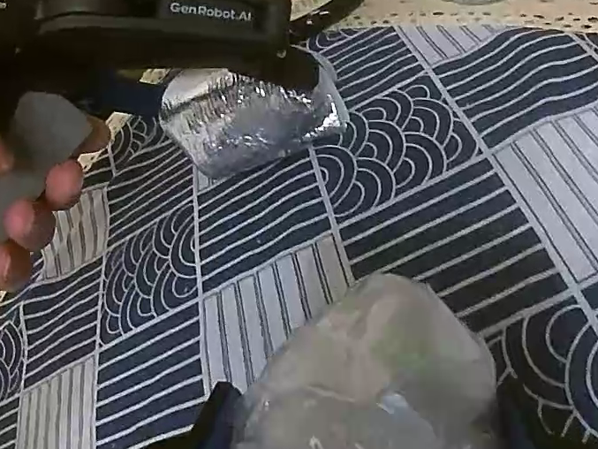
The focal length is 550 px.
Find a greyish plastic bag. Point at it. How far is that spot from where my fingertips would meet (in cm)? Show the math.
Where the fingertips would meet: at (367, 411), depth ≈ 12.9 cm
Greyish plastic bag: at (376, 402), depth ≈ 9.6 cm
Ahead = object depth − fingertip depth = 9.6 − 12.9 = -3.3 cm
Right of the fingertips ≈ 0.1 cm
Down from the fingertips ≈ -1.1 cm
Distance = √(ahead² + right² + down²) = √((-3.3)² + 0.1² + (-1.1)²) = 3.5 cm
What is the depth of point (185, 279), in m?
0.262
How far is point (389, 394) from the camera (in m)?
0.096
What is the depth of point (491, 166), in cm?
21.8
